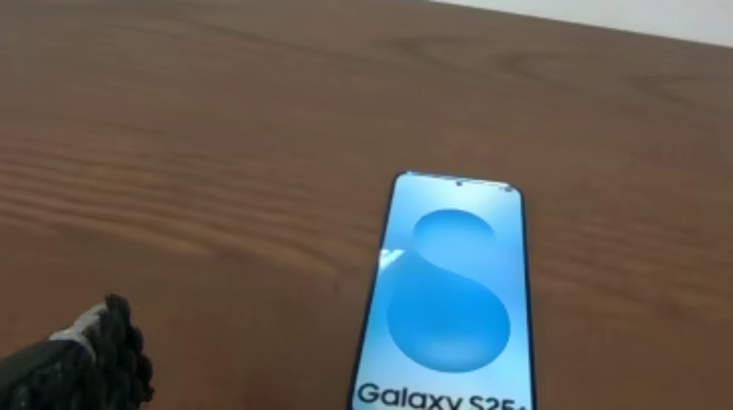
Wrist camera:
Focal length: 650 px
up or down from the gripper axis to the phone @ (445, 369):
down
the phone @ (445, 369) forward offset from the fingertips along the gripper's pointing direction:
12.7 cm
